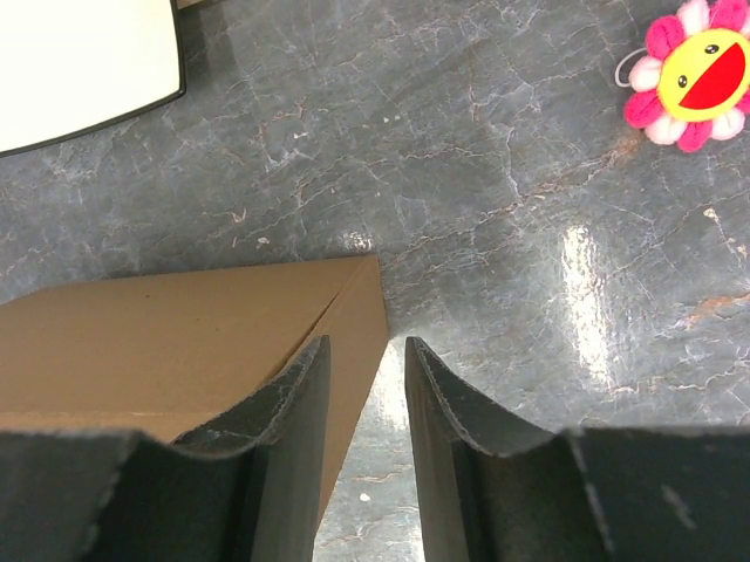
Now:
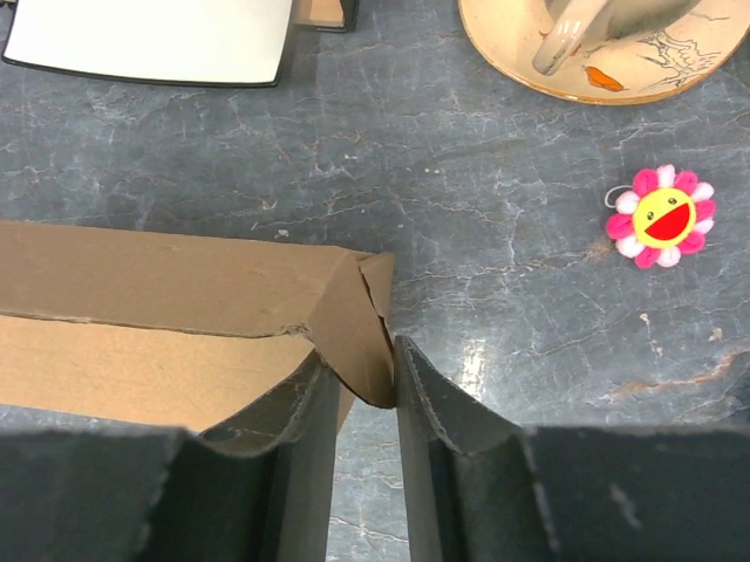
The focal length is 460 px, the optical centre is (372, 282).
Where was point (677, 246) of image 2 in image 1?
[736, 107]
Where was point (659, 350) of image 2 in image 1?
[741, 250]
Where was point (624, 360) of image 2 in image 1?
[693, 273]
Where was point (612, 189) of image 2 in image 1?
[623, 59]
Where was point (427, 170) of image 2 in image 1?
[386, 119]
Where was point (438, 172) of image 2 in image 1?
[400, 117]
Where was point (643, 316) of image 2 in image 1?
[709, 212]
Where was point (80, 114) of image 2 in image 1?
[47, 184]
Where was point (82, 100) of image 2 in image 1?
[43, 169]
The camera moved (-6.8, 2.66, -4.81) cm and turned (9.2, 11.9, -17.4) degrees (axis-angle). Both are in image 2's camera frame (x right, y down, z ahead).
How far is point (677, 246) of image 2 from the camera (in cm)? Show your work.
Match in image 1: (736, 107)
Lens distortion: small
Corrected for the turn = (736, 107) rotated by (-9.2, -11.9, 17.4) degrees = (613, 287)
Shift in x = 613 - 677 = -64 px
Pixels from centre = 613 - 372 = 241 px
Depth = (focal length · move right - pixels from centre · move ahead) / shift = (460 · (-6.8) - 241 · (-4.81)) / (-64) = (-3128 - (-1159.21)) / (-64) = -1968.79 / (-64) = 30.8 cm
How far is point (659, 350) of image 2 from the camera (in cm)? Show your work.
Match in image 1: (741, 250)
Lens distortion: small
Corrected for the turn = (741, 250) rotated by (-9.2, -11.9, 17.4) degrees = (594, 409)
Shift in x = 594 - 659 = -65 px
Pixels from centre = 594 - 372 = 222 px
Depth = (focal length · move right - pixels from centre · move ahead) / shift = (460 · (-6.8) - 222 · (-4.81)) / (-65) = (-3128 - (-1067.82)) / (-65) = -2060.18 / (-65) = 31.7 cm
